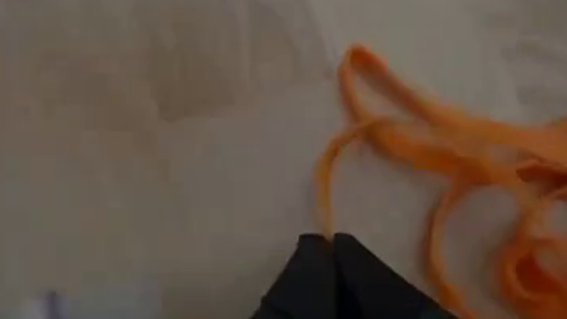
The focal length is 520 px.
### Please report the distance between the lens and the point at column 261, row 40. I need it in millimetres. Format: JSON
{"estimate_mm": 132}

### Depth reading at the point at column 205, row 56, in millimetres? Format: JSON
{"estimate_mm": 130}

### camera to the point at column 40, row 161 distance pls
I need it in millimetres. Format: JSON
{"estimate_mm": 122}

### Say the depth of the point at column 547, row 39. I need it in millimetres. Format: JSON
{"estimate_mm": 135}

